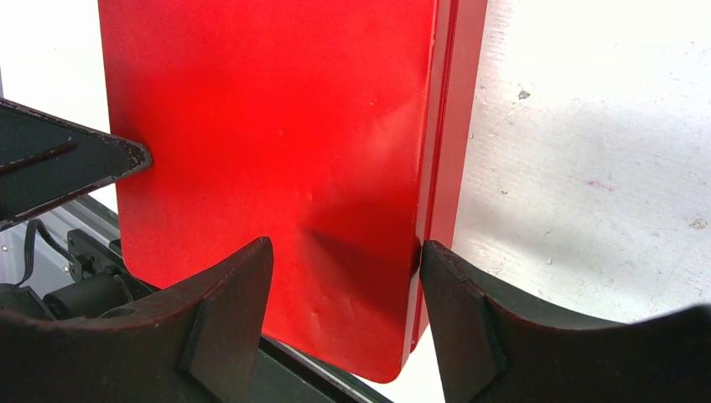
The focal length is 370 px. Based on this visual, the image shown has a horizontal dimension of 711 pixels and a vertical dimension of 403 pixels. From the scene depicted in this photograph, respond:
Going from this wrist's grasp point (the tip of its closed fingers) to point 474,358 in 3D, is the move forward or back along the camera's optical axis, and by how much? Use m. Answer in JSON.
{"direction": "back", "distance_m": 0.065}

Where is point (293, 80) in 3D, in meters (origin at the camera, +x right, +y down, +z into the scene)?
(-0.025, -0.050, 0.151)

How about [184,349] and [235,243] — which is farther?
[235,243]

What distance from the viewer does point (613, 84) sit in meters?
0.161

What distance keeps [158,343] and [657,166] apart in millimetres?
200

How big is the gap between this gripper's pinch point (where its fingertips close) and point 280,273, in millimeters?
47

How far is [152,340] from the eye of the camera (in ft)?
0.198

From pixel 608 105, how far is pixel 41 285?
0.662 meters

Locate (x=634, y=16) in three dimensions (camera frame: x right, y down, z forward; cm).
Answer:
(11.9, -7.8, 15.2)

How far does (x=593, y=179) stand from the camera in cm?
17.3

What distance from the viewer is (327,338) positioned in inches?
6.88

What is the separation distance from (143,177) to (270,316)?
11.1 cm

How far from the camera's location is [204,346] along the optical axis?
0.081 meters

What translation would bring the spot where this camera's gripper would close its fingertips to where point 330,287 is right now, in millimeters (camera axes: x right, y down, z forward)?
(-7, 21, 16)

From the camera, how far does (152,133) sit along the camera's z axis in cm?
20.2

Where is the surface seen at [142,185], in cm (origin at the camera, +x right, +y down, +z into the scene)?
(-12.5, -0.9, 21.4)

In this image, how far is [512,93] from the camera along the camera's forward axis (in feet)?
0.590

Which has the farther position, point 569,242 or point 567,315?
point 569,242

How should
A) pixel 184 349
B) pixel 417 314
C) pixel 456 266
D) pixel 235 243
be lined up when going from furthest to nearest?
1. pixel 235 243
2. pixel 417 314
3. pixel 456 266
4. pixel 184 349

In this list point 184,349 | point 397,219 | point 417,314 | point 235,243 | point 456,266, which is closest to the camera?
point 184,349

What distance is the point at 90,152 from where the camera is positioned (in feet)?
0.610

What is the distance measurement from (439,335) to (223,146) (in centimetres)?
13.2

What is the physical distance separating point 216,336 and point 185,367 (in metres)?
0.016

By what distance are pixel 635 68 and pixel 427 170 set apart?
0.348ft

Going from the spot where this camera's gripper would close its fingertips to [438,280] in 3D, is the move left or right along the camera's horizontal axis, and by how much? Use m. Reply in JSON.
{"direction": "right", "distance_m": 0.031}

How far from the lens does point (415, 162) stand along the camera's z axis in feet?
0.438

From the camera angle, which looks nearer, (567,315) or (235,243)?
(567,315)
